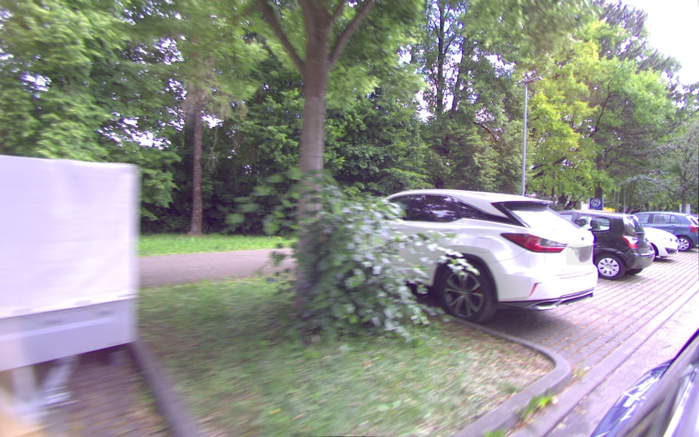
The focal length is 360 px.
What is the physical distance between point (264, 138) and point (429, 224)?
35.9ft

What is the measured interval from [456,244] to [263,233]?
41.3 feet

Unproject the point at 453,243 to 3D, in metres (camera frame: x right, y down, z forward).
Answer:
(1.42, 0.36, 4.70)

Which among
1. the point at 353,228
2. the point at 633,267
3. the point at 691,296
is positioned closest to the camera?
the point at 353,228

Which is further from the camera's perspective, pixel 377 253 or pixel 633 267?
pixel 633 267

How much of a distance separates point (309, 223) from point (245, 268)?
12.1ft

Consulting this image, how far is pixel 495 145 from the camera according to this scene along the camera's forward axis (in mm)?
19012

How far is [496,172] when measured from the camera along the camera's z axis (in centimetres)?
1740

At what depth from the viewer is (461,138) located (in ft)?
65.5

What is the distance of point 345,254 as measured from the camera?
13.4 ft

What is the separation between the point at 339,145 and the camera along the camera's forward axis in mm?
18088

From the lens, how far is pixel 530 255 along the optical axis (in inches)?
160

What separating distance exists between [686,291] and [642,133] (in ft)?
75.4

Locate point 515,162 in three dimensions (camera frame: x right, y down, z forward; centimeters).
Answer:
(835, -244, 1765)

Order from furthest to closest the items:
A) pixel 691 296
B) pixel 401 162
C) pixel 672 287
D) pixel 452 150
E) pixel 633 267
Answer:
1. pixel 452 150
2. pixel 401 162
3. pixel 633 267
4. pixel 672 287
5. pixel 691 296

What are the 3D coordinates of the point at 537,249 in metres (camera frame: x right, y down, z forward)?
(2.14, 0.37, 4.02)

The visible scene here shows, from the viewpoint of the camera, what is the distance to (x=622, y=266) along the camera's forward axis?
7.79 meters

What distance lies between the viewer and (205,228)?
52.7ft

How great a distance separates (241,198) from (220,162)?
46.4ft

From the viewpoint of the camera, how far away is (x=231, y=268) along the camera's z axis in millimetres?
6905

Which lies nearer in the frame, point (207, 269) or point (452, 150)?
point (207, 269)

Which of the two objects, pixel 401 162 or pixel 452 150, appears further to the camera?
pixel 452 150

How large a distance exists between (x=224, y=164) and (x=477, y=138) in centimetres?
1220
